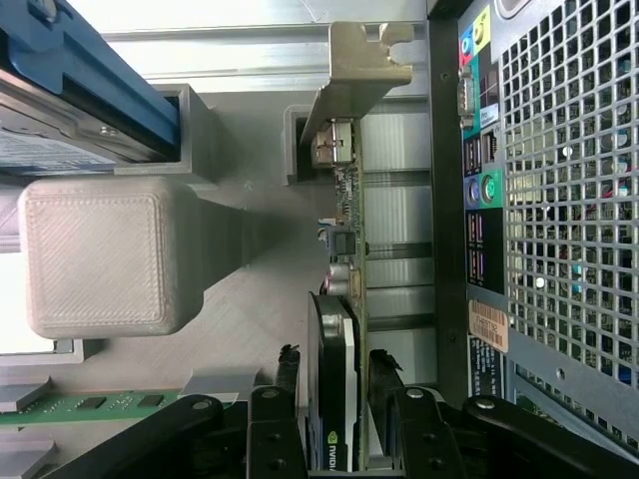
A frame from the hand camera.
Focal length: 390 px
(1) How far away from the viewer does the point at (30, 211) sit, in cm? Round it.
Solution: The point at (30, 211) sits about 7 centimeters away.
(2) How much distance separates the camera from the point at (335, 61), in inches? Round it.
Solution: That's 3 inches.
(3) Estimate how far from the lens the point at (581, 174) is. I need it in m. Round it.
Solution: Estimated at 0.12 meters.
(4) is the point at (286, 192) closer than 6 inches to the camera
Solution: no
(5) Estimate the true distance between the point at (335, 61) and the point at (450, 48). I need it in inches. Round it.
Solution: Straight line: 5 inches.
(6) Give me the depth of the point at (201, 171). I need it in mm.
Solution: 178 millimeters.
